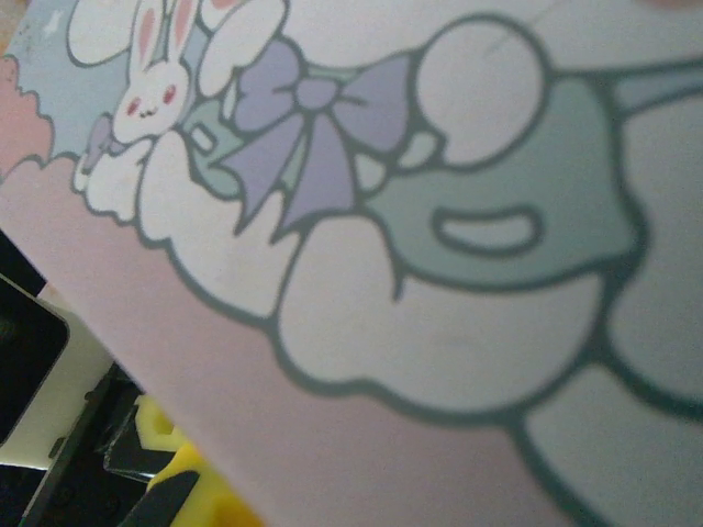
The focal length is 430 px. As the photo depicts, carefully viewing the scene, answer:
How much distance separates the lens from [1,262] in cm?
12.8

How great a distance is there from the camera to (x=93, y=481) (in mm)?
135

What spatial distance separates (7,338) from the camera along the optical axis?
0.121m

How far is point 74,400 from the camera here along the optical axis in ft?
0.478

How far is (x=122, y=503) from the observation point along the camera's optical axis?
14.0 centimetres

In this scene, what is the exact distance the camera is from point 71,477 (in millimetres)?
131

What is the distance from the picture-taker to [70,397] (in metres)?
0.145

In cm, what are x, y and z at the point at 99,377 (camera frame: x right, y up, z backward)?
(-9.1, -4.1, -15.0)

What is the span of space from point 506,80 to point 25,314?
0.141 metres

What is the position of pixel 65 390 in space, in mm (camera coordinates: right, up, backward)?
(-97, -44, -142)

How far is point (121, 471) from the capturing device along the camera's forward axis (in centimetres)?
12.1

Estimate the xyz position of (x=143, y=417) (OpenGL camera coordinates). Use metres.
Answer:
(-0.064, -0.047, -0.127)

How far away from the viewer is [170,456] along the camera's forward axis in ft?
0.390
